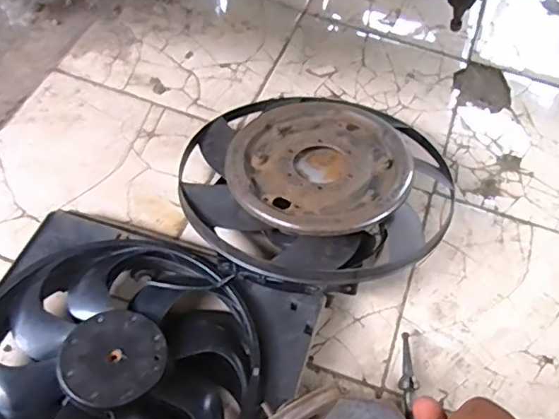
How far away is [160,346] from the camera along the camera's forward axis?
729 millimetres

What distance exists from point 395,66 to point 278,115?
1.206ft

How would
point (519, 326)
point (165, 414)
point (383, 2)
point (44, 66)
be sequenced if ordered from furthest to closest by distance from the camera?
point (383, 2) > point (44, 66) > point (519, 326) > point (165, 414)

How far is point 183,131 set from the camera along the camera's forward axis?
1056 millimetres

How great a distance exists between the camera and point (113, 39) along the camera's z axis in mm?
1156

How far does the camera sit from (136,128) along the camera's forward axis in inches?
41.61

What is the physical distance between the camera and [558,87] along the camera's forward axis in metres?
1.13

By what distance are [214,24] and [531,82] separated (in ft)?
2.27

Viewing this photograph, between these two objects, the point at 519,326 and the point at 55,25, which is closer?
the point at 519,326

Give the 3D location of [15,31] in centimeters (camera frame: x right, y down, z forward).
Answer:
(-51.8, -35.0, 112.6)

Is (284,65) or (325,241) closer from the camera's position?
(325,241)

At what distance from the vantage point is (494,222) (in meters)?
0.97

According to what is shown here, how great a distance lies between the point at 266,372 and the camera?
761mm

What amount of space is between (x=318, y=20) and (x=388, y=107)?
0.918 ft

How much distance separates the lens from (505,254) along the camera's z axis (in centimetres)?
93.8

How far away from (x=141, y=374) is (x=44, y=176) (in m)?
0.45

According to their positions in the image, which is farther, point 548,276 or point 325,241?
point 548,276

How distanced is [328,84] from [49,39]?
1.872 feet

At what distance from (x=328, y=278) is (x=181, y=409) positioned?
268 millimetres

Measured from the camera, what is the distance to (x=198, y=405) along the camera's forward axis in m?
0.74

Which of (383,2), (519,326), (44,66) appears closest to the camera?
(519,326)

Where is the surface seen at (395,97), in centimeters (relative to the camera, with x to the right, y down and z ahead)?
(24.4, -23.6, 112.8)

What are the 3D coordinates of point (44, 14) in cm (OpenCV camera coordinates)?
(-47.9, -39.8, 116.5)
